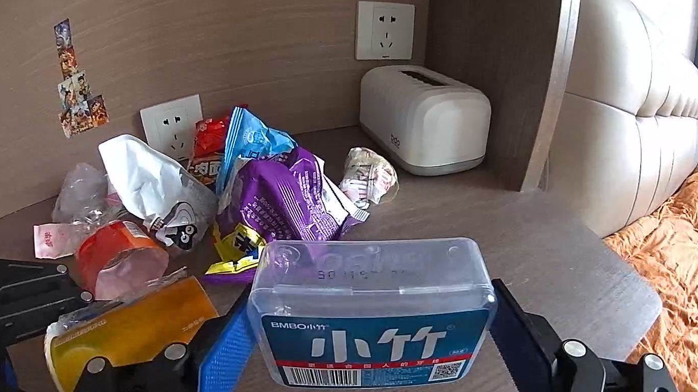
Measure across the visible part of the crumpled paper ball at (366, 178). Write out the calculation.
Actual span ~ 5.3 cm
Opposite edges: (346, 157), (385, 198)
Apparent span = sqrt((385 - 346)**2 + (198 - 157)**2) = 57 px
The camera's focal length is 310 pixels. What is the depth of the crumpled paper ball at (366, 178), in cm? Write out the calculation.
Depth = focal length * actual span / apparent span = 310 * 5.3 / 57 = 28.8 cm
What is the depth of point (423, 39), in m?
0.405
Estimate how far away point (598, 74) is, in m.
0.379
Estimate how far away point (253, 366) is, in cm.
15.7
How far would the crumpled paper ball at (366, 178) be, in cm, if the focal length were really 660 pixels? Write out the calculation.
Depth = focal length * actual span / apparent span = 660 * 5.3 / 57 = 61.4 cm
